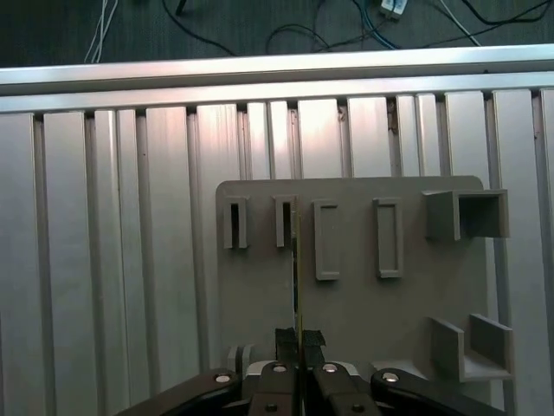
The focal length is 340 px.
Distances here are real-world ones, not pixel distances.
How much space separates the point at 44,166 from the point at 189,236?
128mm

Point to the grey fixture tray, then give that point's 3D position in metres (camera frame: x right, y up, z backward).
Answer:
[347,294], at (0.054, -0.061, -0.259)

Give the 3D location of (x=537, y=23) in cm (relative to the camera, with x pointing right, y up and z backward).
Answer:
(88.9, 64.1, -115.2)

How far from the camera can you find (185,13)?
1118mm

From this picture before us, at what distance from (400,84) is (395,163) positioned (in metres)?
0.063

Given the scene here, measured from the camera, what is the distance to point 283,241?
24.7 centimetres

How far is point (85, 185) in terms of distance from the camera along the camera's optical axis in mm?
265

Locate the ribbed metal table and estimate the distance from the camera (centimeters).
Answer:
[112, 260], 26.4 centimeters

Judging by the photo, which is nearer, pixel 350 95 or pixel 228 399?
pixel 228 399

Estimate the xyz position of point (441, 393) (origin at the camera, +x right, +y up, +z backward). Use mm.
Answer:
(49, -53, -100)

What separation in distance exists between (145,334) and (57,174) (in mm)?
142

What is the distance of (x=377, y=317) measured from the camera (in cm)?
26.0

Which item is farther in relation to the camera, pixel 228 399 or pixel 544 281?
pixel 544 281

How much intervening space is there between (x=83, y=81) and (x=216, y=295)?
19.6 cm

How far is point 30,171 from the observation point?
0.264m

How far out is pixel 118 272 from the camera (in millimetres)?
264

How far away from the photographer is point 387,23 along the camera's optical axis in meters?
1.130

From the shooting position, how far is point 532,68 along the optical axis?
0.908 ft

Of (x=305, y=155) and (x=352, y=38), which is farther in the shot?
(x=352, y=38)
